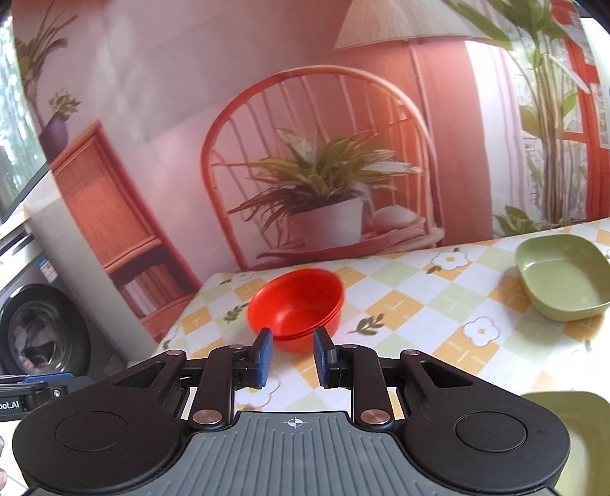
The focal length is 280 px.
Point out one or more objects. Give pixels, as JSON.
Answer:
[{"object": "green dish", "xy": [561, 280]}]

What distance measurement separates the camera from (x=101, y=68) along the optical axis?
13.65 inches

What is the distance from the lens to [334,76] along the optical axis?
368mm

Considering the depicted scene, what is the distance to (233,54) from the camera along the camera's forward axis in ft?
1.156

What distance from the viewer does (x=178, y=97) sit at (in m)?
0.394

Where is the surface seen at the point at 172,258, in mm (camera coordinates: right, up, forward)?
(-267, 18, 611)

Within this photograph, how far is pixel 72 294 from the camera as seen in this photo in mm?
1082

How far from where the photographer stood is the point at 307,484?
0.128ft

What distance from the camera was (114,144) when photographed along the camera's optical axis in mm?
438

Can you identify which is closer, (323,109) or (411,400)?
(411,400)

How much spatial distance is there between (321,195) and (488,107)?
36.3 cm

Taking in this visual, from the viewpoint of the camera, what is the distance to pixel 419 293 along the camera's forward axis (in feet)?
1.130

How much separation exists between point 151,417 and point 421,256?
0.431 meters

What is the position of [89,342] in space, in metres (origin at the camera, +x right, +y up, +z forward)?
(-0.922, -0.347, 1.041)

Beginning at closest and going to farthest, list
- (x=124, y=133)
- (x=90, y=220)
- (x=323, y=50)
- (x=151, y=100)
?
(x=323, y=50) → (x=151, y=100) → (x=124, y=133) → (x=90, y=220)

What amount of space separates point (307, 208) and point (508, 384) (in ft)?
1.422

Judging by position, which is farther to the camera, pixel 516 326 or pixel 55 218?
pixel 55 218

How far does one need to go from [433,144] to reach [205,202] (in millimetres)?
429
